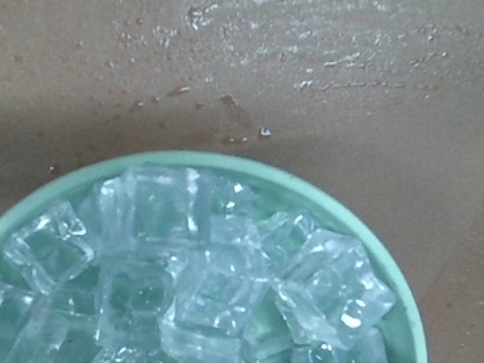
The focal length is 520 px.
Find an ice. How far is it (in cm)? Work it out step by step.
Location: (333, 297)
Opposite edges: (294, 257), (366, 329)
Size in the image = √((366 - 294)² + (329 - 257)²) = 102 px
Physical size ≈ 2.9 cm
Depth = focal length · physical size / size in the image = 520 · 2.9 / 102 = 14.8 cm
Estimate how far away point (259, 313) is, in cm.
15.6
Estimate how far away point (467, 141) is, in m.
0.178
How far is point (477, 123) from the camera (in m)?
0.177
